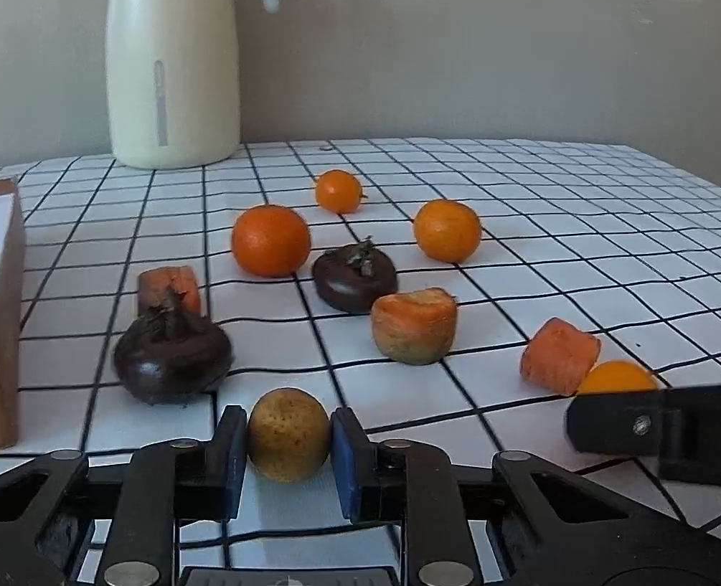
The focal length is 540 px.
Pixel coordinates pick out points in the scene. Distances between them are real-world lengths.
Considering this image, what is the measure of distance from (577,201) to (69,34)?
1.811 ft

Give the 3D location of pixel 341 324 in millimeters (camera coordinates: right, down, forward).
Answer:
(-9, 14, 244)

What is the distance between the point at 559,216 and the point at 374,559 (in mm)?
335

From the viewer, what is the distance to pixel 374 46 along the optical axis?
58.4 centimetres

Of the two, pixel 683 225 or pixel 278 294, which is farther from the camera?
pixel 683 225

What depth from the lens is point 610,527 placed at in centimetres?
7.0

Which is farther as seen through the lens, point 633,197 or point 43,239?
point 633,197

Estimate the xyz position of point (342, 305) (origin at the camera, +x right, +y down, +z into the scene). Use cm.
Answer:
(-0.8, 0.6, 24.8)

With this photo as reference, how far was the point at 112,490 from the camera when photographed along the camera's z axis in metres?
0.09

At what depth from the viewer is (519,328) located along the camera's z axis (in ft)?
0.82

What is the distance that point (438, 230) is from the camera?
298 millimetres

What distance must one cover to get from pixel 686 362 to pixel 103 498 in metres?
0.25

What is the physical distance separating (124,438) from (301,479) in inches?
2.73

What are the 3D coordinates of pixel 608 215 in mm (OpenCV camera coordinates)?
(213, -65, 419)

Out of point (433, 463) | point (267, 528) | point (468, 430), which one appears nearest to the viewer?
point (433, 463)

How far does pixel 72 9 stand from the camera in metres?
0.47

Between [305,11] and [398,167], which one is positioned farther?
[305,11]

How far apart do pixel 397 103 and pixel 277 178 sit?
0.25 m

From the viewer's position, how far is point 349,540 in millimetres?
139

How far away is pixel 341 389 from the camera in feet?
0.66

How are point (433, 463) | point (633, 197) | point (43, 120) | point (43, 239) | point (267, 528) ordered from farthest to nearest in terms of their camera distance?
point (43, 120), point (633, 197), point (43, 239), point (267, 528), point (433, 463)

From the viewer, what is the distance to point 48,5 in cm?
45.6

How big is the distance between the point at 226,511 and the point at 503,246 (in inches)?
11.03
